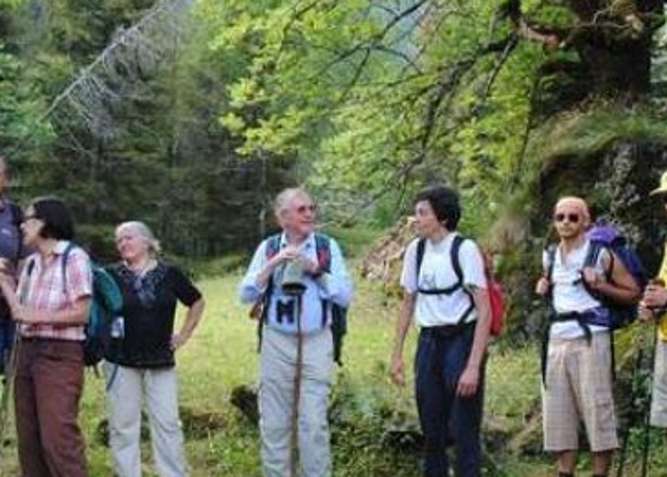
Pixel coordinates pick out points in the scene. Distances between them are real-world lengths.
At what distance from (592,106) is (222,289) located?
12667mm

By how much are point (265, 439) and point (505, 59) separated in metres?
6.35

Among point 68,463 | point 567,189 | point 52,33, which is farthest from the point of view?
point 52,33

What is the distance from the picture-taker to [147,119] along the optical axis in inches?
1105

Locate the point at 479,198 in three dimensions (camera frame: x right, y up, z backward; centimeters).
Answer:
(197, 56, -1458)

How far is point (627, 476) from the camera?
7.70 metres

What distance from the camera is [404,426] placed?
765 centimetres

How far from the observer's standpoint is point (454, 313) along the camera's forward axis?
604 centimetres

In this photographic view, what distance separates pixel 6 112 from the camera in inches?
887

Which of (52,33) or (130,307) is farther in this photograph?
(52,33)

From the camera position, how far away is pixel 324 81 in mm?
11756

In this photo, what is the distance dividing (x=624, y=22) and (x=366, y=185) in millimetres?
3498

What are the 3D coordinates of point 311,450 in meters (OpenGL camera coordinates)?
(-0.14, -1.23, -6.22)

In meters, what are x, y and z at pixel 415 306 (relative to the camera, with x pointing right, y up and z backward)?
(0.48, -0.39, -6.32)

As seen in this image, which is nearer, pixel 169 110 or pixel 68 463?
pixel 68 463

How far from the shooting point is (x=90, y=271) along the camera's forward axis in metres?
5.83

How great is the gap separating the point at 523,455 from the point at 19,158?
1779 cm

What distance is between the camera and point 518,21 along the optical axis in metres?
11.5

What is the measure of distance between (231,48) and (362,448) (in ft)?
19.9

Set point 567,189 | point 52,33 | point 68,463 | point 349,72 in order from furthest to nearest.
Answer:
point 52,33, point 349,72, point 567,189, point 68,463

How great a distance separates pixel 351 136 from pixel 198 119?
19874mm

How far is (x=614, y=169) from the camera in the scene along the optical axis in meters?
9.93

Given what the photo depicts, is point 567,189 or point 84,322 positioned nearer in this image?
point 84,322
